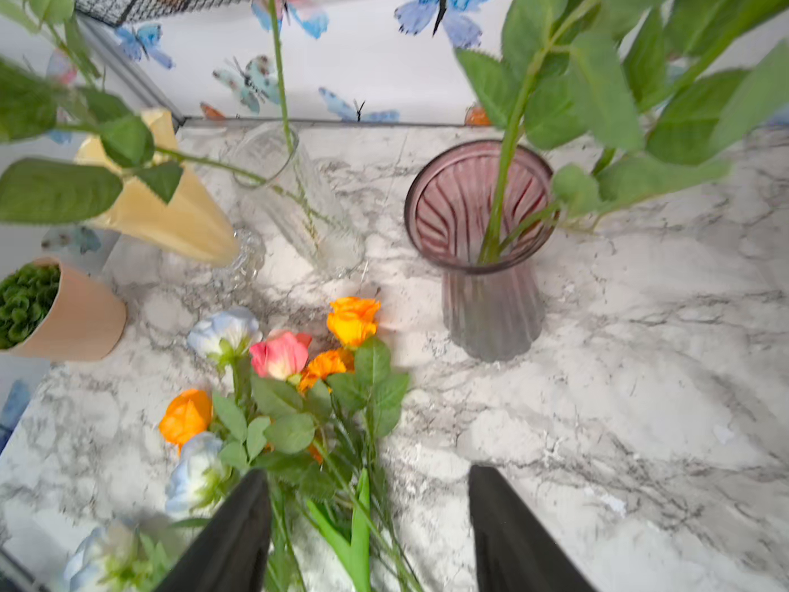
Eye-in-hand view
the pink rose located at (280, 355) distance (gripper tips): 32 centimetres
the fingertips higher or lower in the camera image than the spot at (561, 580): higher
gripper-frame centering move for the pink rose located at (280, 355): left by 9 centimetres, down by 16 centimetres
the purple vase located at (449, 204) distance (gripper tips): 22 centimetres
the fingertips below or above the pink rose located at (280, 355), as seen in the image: below
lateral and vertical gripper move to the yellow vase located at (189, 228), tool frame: left by 20 centimetres, down by 6 centimetres
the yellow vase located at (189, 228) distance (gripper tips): 41 centimetres
